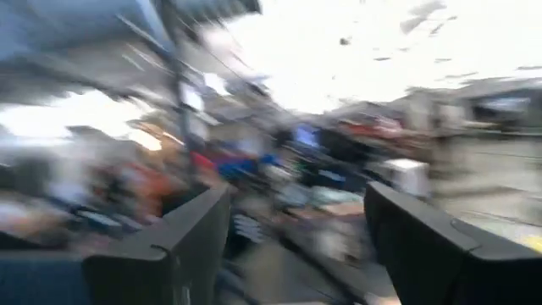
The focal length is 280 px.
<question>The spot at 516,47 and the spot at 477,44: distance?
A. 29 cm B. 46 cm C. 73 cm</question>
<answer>B</answer>
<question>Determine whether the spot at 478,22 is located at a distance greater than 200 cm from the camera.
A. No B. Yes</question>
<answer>B</answer>
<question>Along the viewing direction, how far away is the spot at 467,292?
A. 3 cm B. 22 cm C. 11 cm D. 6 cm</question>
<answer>D</answer>
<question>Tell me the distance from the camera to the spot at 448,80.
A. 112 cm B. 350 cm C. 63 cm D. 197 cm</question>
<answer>B</answer>
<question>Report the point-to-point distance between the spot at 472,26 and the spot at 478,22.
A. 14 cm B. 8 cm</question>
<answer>B</answer>
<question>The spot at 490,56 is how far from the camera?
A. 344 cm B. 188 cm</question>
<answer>A</answer>
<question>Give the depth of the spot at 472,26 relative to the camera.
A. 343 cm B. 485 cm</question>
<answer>A</answer>
